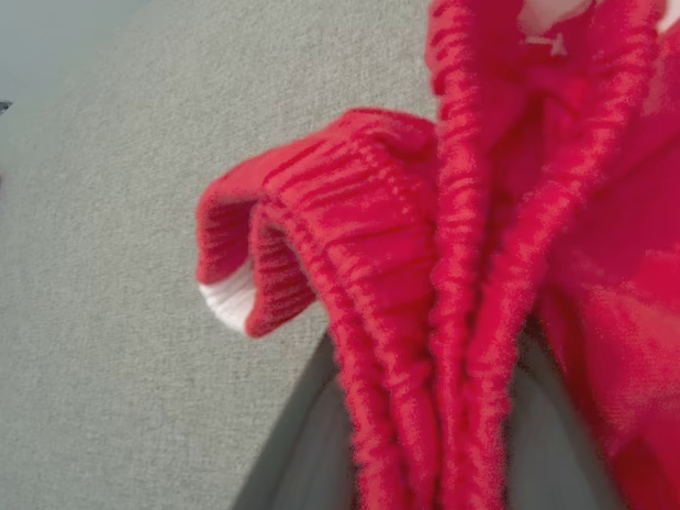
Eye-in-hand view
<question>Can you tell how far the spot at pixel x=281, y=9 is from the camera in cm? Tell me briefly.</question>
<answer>Somewhere near 24.0 centimetres.</answer>
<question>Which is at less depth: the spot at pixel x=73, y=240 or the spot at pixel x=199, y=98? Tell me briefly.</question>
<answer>That would be the spot at pixel x=199, y=98.</answer>
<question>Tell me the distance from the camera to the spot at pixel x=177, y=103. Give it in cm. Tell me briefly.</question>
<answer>It's about 27.9 centimetres away.</answer>
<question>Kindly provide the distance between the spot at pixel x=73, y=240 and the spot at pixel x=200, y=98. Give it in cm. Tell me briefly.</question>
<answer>About 11.4 centimetres, straight-line.</answer>
